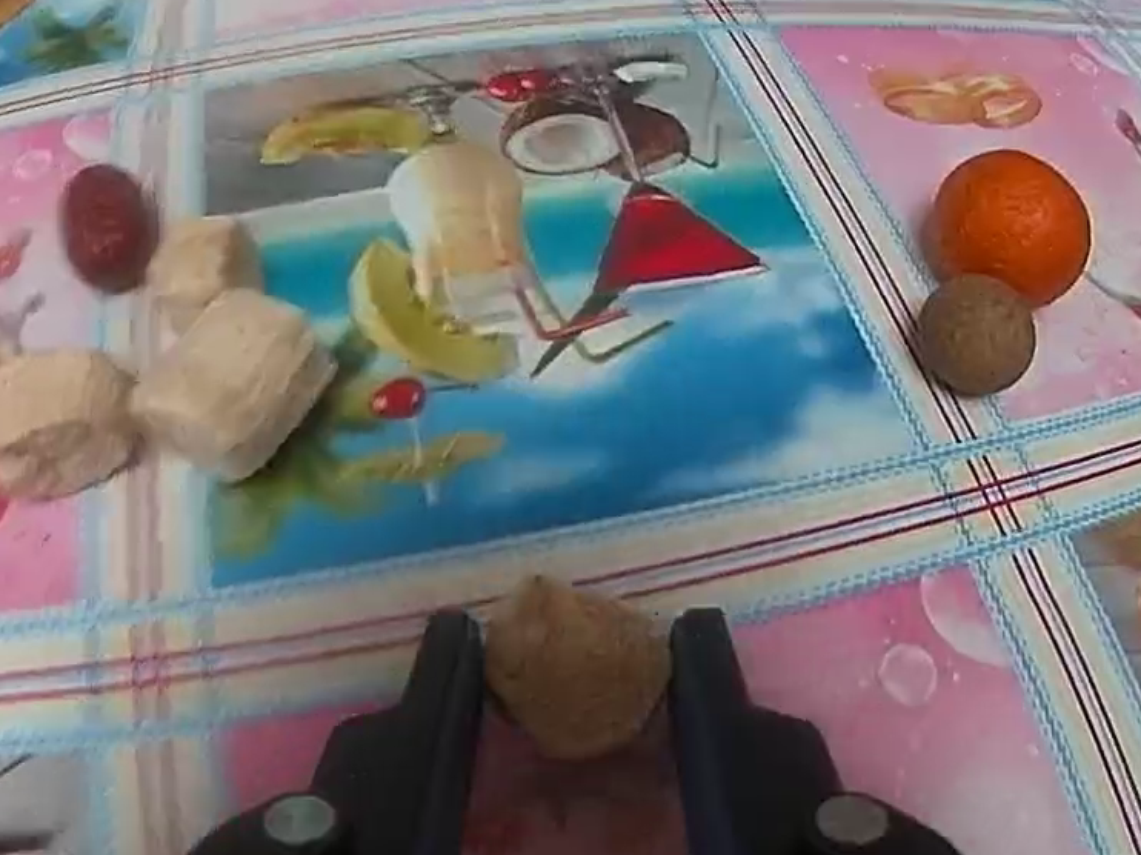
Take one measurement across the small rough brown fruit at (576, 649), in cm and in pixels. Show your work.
Physical span ≈ 2.2 cm
Opposite edges: (541, 755), (596, 592)
Span in pixels = √((596 − 541)² + (755 − 592)²) = 172 px
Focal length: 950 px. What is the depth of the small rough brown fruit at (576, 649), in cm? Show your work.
Distance from the camera = focal length × physical span ÷ span in pixels = 950 × 2.2 ÷ 172 = 12.2 cm
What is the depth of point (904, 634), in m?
0.141
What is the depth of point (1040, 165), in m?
0.167
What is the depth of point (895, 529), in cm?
15.2
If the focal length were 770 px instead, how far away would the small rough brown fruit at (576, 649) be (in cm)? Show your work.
Distance from the camera = focal length × physical span ÷ span in pixels = 770 × 2.2 ÷ 172 = 9.8 cm
